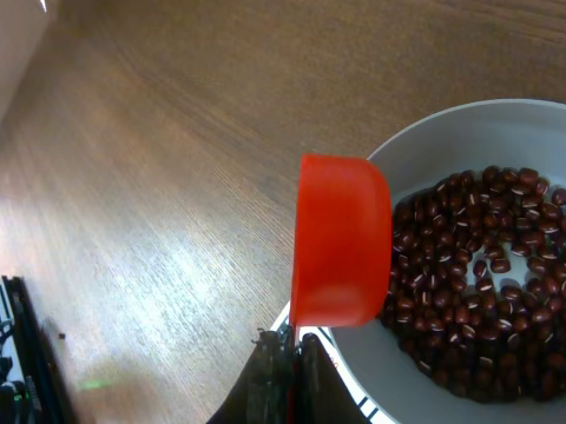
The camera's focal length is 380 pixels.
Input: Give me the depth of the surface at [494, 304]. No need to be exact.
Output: 15 cm
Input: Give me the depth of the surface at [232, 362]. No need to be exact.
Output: 29 cm
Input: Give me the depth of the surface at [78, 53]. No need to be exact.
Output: 60 cm
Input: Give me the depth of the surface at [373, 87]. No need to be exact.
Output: 27 cm
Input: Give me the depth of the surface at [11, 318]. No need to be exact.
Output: 48 cm
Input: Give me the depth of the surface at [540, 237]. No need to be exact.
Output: 15 cm
